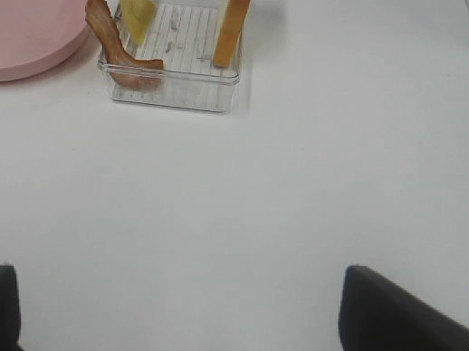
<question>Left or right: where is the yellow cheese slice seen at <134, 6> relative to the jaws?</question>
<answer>left</answer>
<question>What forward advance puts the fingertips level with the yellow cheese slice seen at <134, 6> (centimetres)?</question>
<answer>42.0</answer>
